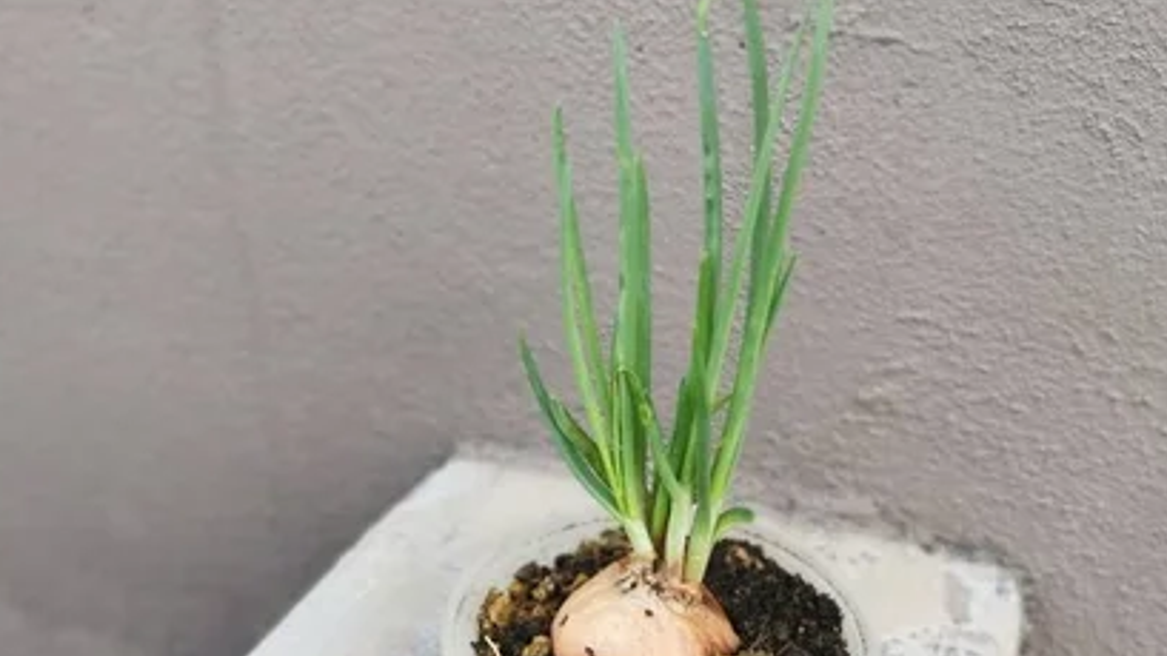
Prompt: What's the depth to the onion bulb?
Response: Roughly 21.9 in.

